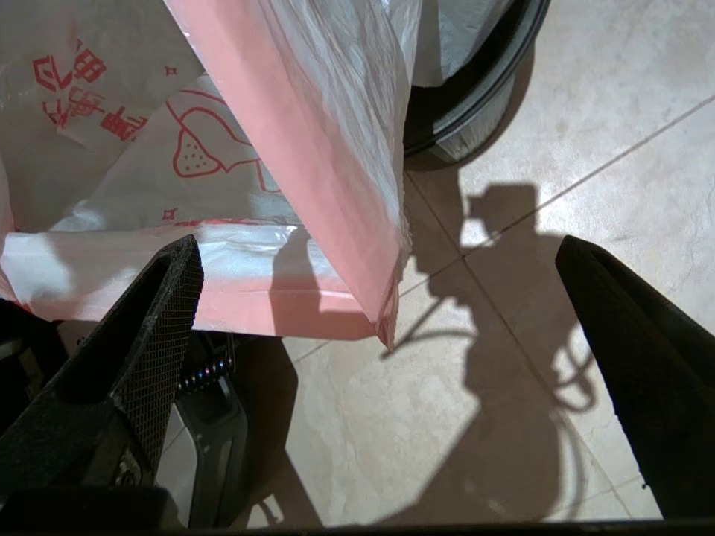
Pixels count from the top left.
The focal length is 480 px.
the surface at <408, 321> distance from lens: 600 millimetres
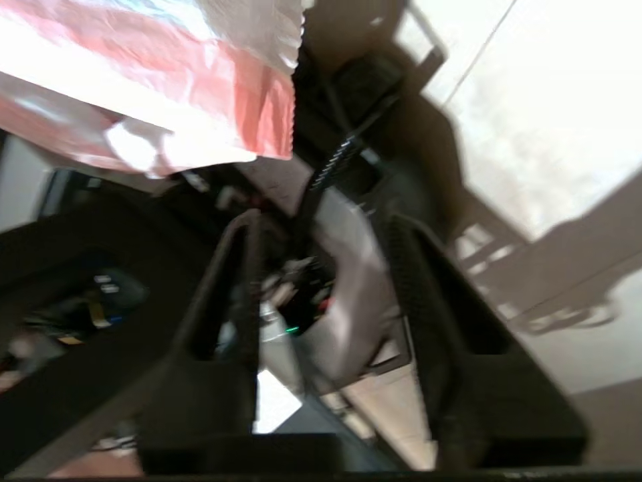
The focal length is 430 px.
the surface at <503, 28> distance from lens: 499 millimetres
